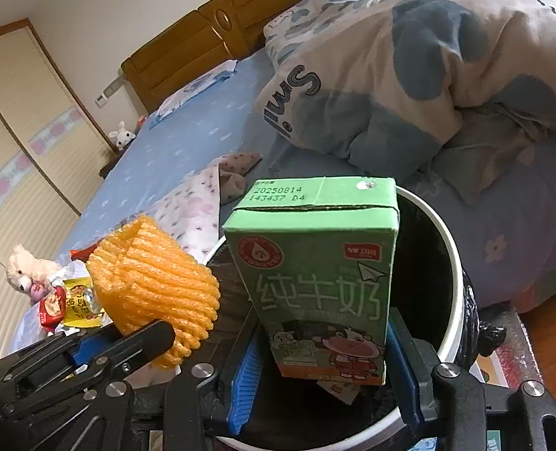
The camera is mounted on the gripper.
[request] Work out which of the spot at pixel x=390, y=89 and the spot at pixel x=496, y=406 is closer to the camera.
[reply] the spot at pixel x=496, y=406
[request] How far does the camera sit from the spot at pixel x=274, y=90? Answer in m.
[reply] 0.401 m
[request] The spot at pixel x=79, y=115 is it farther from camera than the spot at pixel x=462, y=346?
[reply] yes
